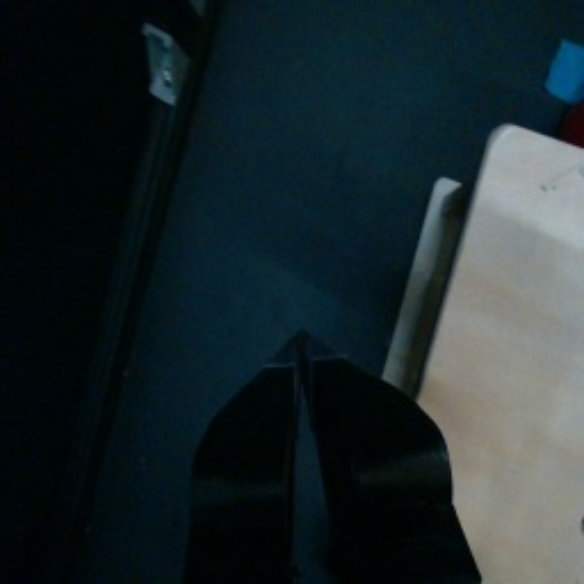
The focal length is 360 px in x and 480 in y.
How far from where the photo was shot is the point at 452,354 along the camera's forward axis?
0.576 feet

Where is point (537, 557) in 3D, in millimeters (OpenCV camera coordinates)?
(118, 96, 172)

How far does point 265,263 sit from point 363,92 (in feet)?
0.43

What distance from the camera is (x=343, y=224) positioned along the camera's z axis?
11.43 inches

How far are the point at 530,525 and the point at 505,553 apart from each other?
0.052 ft

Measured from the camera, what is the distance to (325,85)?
0.953 ft

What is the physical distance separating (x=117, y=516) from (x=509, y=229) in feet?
1.19

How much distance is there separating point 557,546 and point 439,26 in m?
0.27

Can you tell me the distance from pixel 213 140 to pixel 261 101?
48mm

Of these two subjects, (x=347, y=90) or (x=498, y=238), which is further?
(x=347, y=90)

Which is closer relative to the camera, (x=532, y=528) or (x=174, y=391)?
(x=532, y=528)

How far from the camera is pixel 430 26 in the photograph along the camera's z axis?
27.6 cm

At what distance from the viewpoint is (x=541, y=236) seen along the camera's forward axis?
167 millimetres

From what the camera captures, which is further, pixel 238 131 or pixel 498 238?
pixel 238 131

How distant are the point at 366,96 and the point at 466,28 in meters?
0.08

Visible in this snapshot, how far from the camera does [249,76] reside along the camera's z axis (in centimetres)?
30.0

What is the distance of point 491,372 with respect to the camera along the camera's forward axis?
173mm

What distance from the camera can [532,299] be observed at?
0.17 m

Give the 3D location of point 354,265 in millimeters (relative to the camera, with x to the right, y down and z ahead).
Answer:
(50, -18, 289)

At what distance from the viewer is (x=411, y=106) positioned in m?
0.28

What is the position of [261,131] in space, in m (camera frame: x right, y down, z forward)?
(-0.027, -0.103, 0.300)
